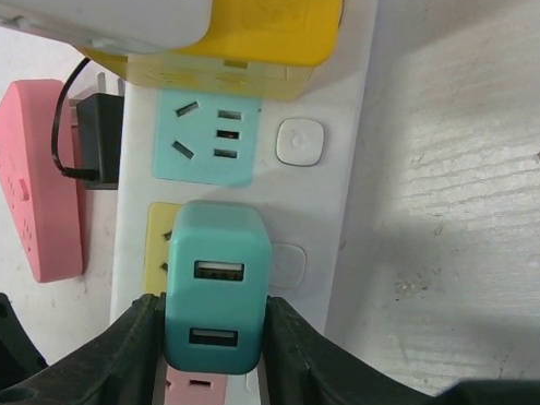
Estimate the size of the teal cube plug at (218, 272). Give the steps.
True size ~ 4.8 cm
Opposite edges: (211, 372), (224, 203)
Size in pixels = sqrt((224 - 211)**2 + (372 - 203)**2) = 169 px
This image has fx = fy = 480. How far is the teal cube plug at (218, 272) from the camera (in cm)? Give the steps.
Distance = focal length * true size / size in pixels = 480 * 4.8 / 169 = 13.6 cm
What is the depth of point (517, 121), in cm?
13.8
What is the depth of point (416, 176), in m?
0.16
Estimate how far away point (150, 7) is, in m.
0.09
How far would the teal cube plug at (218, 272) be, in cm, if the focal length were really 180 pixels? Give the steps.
Distance = focal length * true size / size in pixels = 180 * 4.8 / 169 = 5.1 cm
